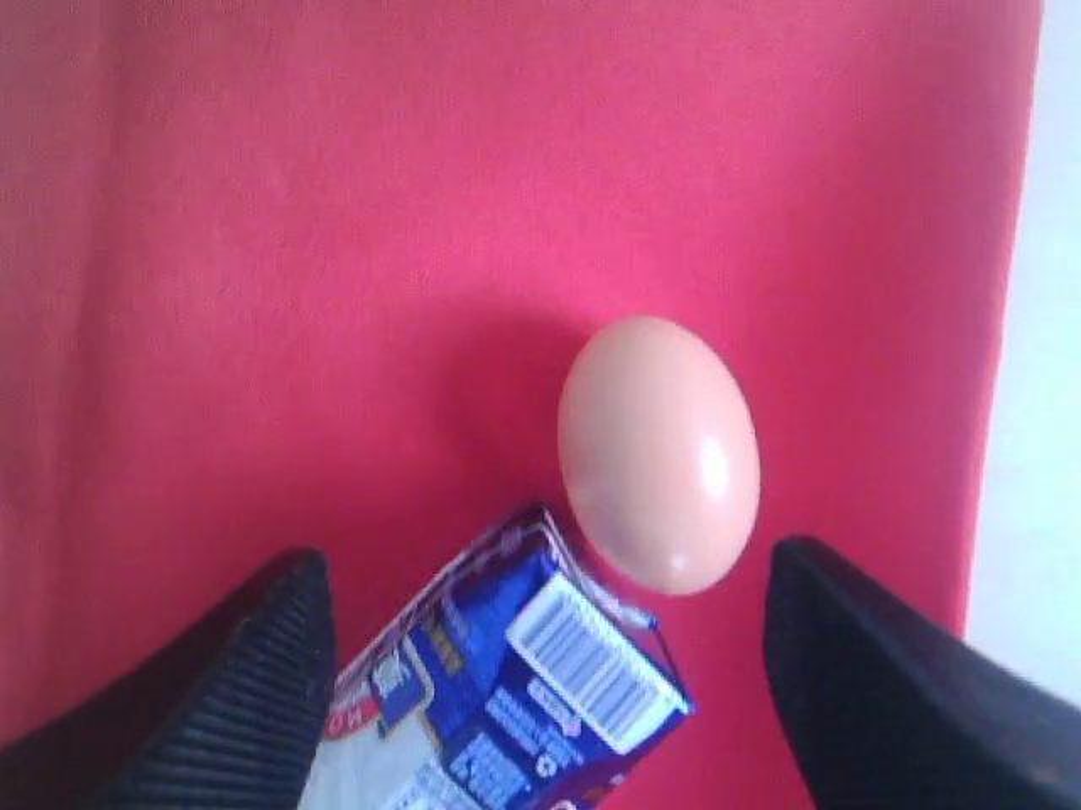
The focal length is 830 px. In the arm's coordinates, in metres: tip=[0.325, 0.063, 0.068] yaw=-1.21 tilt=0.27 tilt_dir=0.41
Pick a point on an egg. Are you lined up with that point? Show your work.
Egg: at (659, 453)
Spot straight below the gripper: (544, 501)
Gap right in the picture ≈ 0.021 m
Gap up in the picture ≈ 0.016 m
Picture right, in the arm's axes = (cos(yaw), sin(yaw)) = (cos(-1.21), sin(-1.21)) = (0.353, -0.936)
Picture up, in the arm's axes = (-sin(yaw), cos(yaw)) = (0.936, 0.353)
Move = gap right · picture right + gap up · picture up = 0.021 · (0.353, -0.936) + 0.016 · (0.936, 0.353) = (0.022, -0.014) m
Target = tip + move = (0.325, 0.063) + (0.022, -0.014) = (0.347, 0.049) m
Length of the move = √(0.022² + (-0.014)²) = 0.026 m
Lined up (within 0.02 m)? 0.026 ≥ 0.02, so no
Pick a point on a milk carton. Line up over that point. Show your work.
Milk carton: at (509, 692)
Spot straight below the gripper: (544, 501)
Gap right in the picture ≈ -0.006 m
Gap up in the picture ≈ -0.028 m
Picture right, in the arm's axes = (cos(yaw), sin(yaw)) = (cos(-1.21), sin(-1.21)) = (0.353, -0.936)
Picture up, in the arm's axes = (-sin(yaw), cos(yaw)) = (0.936, 0.353)
Move = gap right · picture right + gap up · picture up = -0.006 · (0.353, -0.936) + (-0.028) · (0.936, 0.353) = (-0.028, -0.004) m
Target = tip + move = (0.325, 0.063) + (-0.028, -0.004) = (0.297, 0.059) m
Length of the move = √((-0.028)² + (-0.004)²) = 0.028 m
Lined up before moving (within 0.02 m)? 0.028 ≥ 0.02, so no
